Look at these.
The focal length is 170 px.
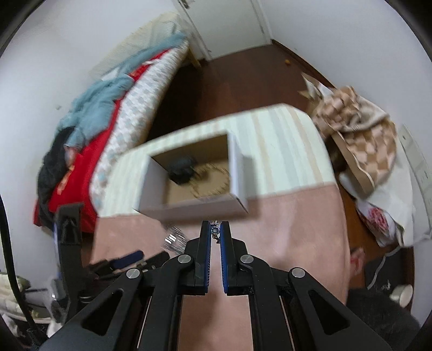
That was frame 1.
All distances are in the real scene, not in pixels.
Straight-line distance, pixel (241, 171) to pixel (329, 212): 6 inches.
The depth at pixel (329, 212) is 8 inches.
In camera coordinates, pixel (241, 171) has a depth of 10 inches.
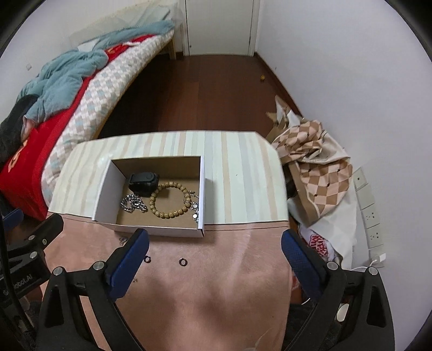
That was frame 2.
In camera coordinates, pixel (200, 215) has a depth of 8 inches.
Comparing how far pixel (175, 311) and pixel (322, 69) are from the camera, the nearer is pixel (175, 311).
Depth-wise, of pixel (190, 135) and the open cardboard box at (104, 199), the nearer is the open cardboard box at (104, 199).
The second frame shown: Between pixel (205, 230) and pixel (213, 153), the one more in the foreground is pixel (205, 230).
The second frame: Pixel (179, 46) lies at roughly 61 inches from the camera.
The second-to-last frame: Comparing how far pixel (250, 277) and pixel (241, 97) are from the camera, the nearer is pixel (250, 277).
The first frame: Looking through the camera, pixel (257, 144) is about 12 inches away.
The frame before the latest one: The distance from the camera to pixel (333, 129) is 18 inches.
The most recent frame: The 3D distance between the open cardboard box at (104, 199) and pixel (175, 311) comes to 9 inches.
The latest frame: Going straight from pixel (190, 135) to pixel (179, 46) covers 80 inches.
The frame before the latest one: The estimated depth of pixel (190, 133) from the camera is 16 inches.
